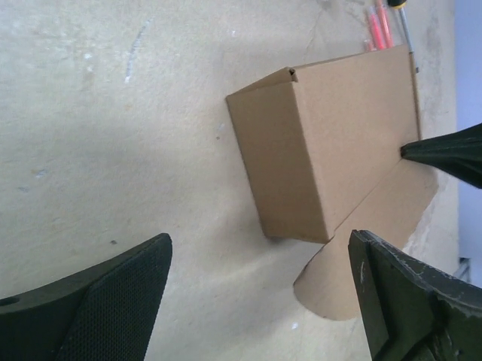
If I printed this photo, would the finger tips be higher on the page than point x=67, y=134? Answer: No.
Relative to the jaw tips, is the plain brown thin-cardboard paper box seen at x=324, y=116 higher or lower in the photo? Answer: Higher.
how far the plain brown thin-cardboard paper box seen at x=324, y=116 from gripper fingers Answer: Approximately 74 mm.
